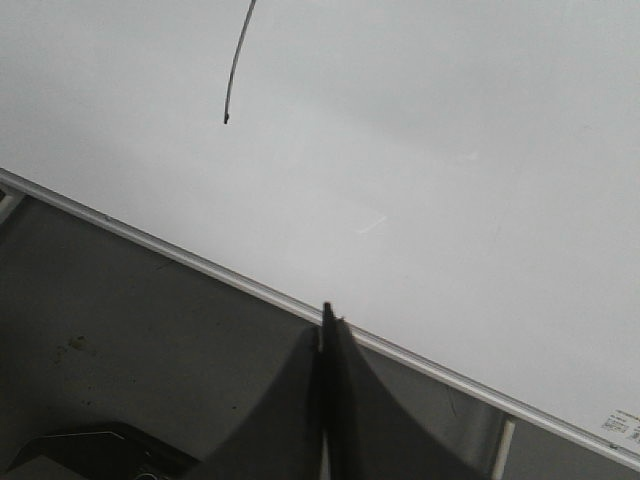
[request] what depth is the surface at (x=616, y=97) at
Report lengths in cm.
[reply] 31.3 cm
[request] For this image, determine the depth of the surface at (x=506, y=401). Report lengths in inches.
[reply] 17.7 in
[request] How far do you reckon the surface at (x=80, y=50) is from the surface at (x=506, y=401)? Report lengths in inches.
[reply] 19.2 in
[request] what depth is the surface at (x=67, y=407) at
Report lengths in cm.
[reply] 110.1 cm
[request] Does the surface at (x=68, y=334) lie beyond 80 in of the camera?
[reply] no
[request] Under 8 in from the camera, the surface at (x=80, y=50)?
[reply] no
